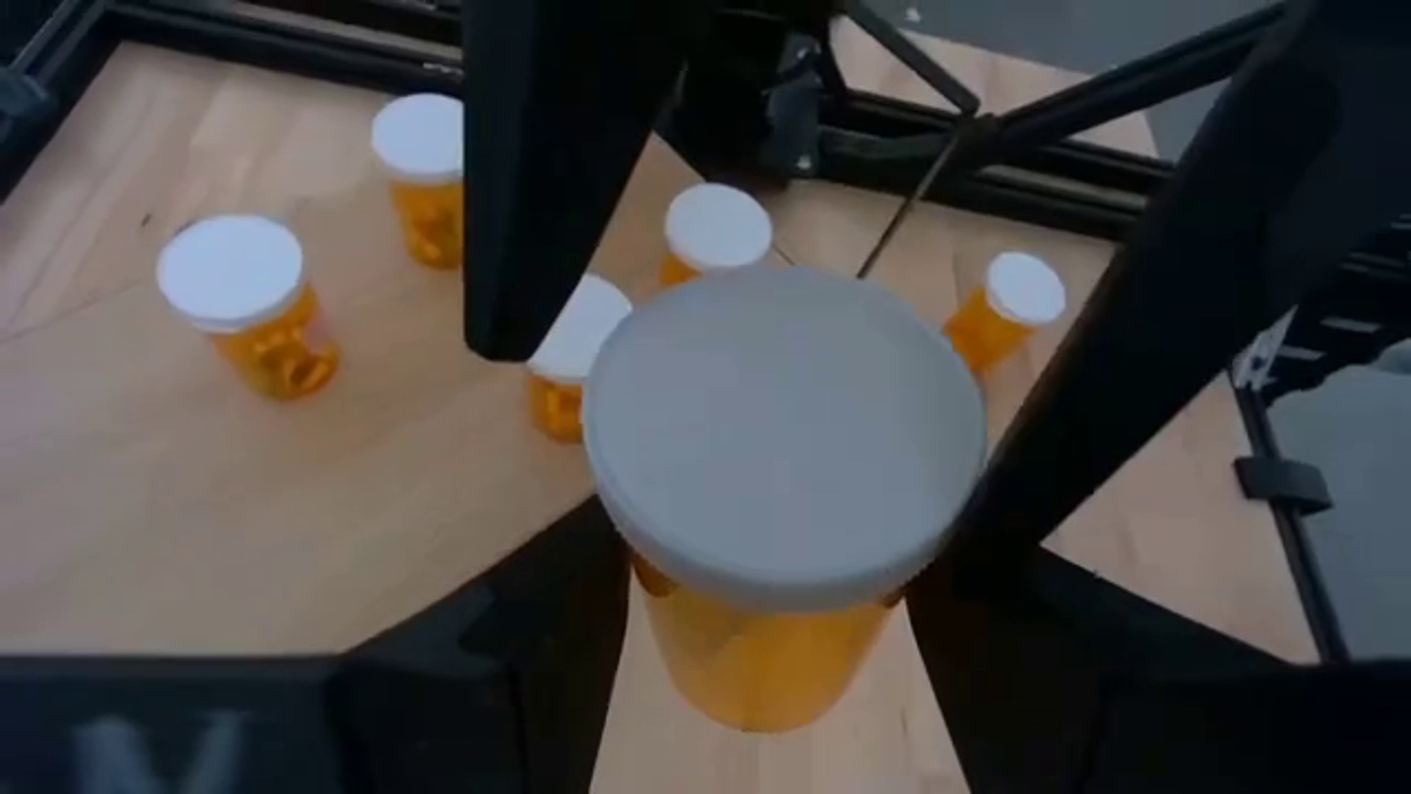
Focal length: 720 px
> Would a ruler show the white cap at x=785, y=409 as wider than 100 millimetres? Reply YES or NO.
NO
